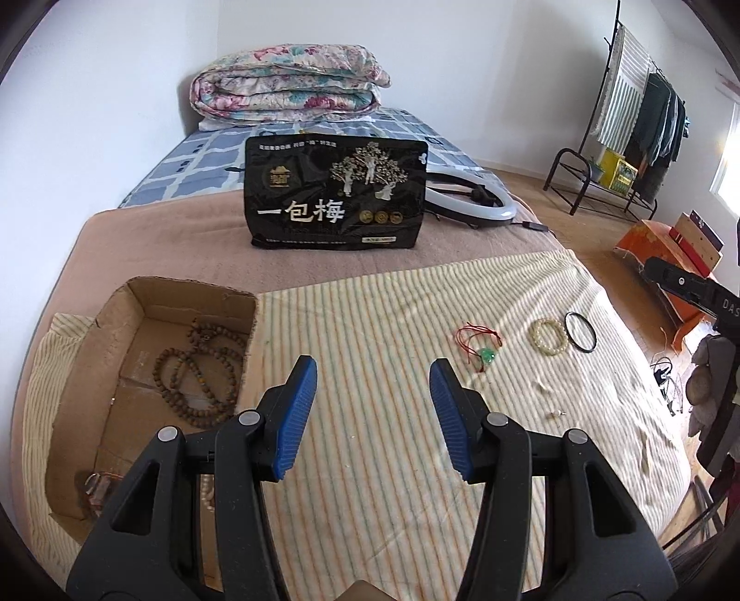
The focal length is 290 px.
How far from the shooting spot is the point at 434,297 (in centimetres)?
33.9

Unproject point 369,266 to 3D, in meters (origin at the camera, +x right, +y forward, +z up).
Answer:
(-0.002, 0.372, 0.034)

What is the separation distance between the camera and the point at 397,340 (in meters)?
0.293

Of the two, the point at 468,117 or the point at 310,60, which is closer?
the point at 310,60

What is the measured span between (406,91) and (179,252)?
151.4 centimetres

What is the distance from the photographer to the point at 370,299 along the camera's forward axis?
32.6cm

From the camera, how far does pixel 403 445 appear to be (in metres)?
0.217

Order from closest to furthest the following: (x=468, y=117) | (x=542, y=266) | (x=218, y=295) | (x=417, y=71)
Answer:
(x=218, y=295)
(x=542, y=266)
(x=417, y=71)
(x=468, y=117)

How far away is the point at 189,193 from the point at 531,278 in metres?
0.654

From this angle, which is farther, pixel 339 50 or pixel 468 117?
pixel 468 117

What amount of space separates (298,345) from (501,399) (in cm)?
21.3

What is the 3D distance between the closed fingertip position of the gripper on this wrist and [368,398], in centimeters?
12.9

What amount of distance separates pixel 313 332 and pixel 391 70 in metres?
1.554

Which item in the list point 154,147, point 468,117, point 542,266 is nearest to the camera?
point 542,266

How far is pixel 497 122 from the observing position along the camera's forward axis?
59.21 inches

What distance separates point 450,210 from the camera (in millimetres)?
456

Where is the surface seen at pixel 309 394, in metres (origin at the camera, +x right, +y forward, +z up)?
(-0.024, 0.105, -0.040)

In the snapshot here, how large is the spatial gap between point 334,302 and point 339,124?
2.879ft

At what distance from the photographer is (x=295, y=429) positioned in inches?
3.31

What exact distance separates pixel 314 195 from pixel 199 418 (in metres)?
0.287

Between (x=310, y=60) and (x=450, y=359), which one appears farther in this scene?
(x=310, y=60)

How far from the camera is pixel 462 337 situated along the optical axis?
303 mm

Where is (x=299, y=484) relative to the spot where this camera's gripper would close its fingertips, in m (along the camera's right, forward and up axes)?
(-0.057, 0.052, -0.117)

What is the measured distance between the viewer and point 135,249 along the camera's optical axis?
13.20 inches

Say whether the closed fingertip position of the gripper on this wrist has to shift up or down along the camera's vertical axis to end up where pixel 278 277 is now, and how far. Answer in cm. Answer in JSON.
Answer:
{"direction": "up", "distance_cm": 5.2}

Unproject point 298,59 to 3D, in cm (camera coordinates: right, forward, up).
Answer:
(-25.1, 71.5, 79.8)

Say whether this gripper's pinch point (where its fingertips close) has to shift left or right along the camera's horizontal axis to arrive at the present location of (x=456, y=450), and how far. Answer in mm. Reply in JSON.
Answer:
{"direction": "right", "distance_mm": 26}
